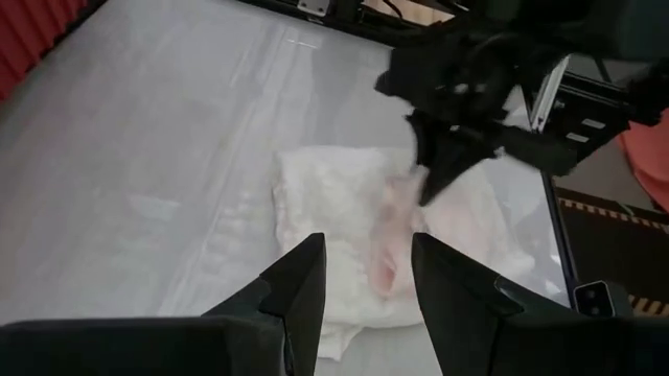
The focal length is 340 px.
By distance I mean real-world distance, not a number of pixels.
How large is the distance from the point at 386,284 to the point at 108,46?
1.621 ft

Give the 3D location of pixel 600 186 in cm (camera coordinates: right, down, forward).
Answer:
(154.6, -3.0, 197.0)

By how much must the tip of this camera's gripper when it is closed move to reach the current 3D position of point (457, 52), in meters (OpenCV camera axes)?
(0.074, -0.117, 0.128)

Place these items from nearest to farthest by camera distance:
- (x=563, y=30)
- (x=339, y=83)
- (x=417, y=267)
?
(x=417, y=267) → (x=563, y=30) → (x=339, y=83)

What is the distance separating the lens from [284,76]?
20.46 inches

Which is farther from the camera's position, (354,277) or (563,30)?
(354,277)

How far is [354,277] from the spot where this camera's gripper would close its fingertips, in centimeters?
26.9

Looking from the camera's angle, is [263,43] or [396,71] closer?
[396,71]

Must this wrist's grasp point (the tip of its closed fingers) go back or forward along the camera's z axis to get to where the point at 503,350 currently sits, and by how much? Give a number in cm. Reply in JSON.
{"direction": "back", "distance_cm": 5.2}

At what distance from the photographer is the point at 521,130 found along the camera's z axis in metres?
0.238

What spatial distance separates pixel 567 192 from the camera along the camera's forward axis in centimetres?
188.3

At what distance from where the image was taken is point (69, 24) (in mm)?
464

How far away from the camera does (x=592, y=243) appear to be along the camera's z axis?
1710mm

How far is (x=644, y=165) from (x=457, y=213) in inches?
87.88

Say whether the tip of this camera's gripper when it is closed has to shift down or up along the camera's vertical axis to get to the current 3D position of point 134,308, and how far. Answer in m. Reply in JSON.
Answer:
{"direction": "down", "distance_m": 0.089}

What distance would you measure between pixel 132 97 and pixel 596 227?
7.076ft

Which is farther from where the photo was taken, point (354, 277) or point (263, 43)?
point (263, 43)

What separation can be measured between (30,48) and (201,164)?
23.9 cm

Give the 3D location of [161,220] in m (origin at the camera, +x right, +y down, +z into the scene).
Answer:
(-0.188, 0.031, 0.359)

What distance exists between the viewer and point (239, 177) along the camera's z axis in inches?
16.05

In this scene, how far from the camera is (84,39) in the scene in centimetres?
47.0

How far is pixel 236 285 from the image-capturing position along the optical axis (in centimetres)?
33.9

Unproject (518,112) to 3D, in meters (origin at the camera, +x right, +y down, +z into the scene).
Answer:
(0.320, -0.140, 0.594)

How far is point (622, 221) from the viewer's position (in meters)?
1.858

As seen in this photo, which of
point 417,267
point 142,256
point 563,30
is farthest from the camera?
point 142,256

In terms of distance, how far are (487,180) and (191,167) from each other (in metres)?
0.404

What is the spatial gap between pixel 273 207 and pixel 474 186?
0.284 meters
